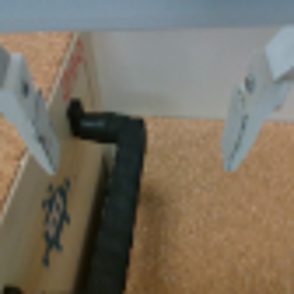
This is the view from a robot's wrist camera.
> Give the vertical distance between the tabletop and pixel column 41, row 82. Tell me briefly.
It's 0.217 m up.
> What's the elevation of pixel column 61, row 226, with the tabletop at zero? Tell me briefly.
It's 0.094 m up.
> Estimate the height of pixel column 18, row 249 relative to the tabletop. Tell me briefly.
Its height is 0.173 m.
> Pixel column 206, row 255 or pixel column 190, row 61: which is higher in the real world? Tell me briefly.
It's pixel column 190, row 61.
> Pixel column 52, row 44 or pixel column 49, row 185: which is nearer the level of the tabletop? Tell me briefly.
Pixel column 49, row 185 is lower.
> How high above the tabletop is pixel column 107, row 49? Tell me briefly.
Its height is 0.116 m.
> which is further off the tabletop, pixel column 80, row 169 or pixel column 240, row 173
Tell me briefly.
It's pixel column 80, row 169.
